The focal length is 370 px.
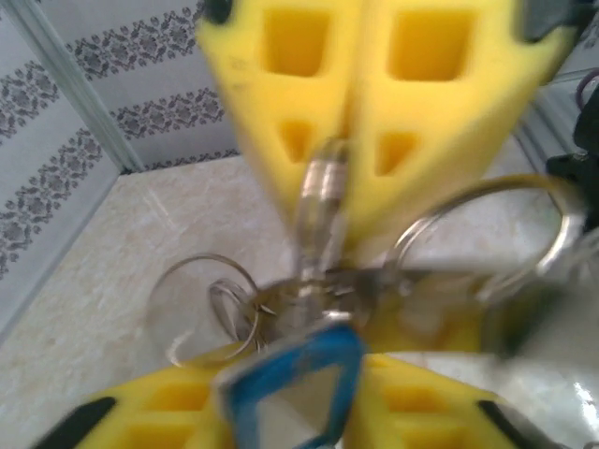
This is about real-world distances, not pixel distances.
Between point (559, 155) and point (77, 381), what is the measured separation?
2.102 ft

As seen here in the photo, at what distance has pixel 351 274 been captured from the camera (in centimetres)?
6.1

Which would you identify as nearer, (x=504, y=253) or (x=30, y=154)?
(x=504, y=253)

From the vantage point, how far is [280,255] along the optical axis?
472 millimetres

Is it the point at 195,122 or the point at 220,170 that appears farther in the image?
the point at 195,122

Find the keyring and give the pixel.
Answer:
(564, 225)

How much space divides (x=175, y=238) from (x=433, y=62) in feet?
1.77

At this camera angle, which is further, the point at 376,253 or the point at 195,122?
the point at 195,122

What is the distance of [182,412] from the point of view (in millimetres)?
61

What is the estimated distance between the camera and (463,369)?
0.32 metres

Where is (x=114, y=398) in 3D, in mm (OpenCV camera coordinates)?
(-32, 30, 65)

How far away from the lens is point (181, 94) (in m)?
0.69

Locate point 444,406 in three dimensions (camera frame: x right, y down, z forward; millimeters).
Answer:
(27, 32, 65)

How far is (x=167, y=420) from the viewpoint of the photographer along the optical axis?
0.196 ft

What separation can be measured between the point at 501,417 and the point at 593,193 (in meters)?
0.43

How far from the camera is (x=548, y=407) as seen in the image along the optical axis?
281 mm

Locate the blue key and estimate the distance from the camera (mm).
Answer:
(292,383), 62 mm

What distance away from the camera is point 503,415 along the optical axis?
0.198 feet

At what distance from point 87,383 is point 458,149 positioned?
0.48 metres
